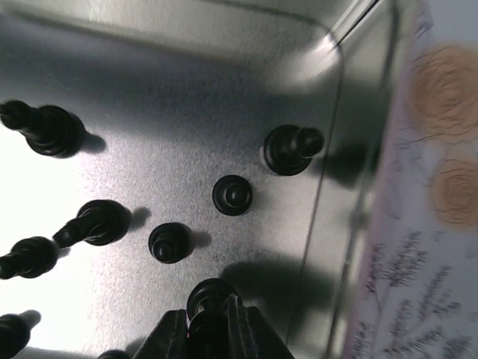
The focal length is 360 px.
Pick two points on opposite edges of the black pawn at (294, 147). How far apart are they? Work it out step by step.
Physical span: about 1.8 cm
Edges: (294, 125), (294, 174)
Span in pixels = 174 - 125 = 49 px
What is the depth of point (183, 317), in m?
0.085
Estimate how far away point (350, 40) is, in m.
0.142
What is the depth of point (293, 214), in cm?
14.3
